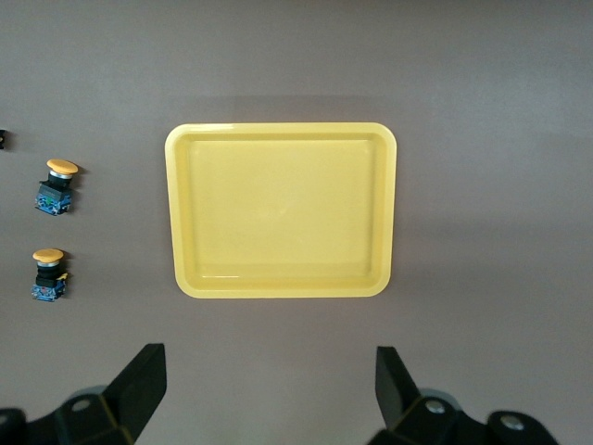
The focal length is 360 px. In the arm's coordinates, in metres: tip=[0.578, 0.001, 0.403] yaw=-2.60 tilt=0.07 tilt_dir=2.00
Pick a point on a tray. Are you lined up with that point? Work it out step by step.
Tray: pixel (281, 208)
Going straight down, the gripper lands at: (291, 214)
Offset right in the picture ≈ -0.016 m
Offset up in the picture ≈ 0.011 m
Picture right, in the arm's axes = (cos(yaw), sin(yaw)) = (cos(-2.60), sin(-2.60)) = (-0.857, -0.516)
Picture up, in the arm's axes = (-sin(yaw), cos(yaw)) = (0.516, -0.857)
Move = offset right × picture right + offset up × picture up = -0.016 × (-0.857, -0.516) + 0.011 × (0.516, -0.857) = (0.019, -0.001) m
New position = tip + move = (0.578, 0.001) + (0.019, -0.001) = (0.597, 0.000) m
Distance to move = √(0.019² + (-0.001)²) = 0.019 m
Lined up (within 0.02 m)? 0.019 < 0.02, so yes
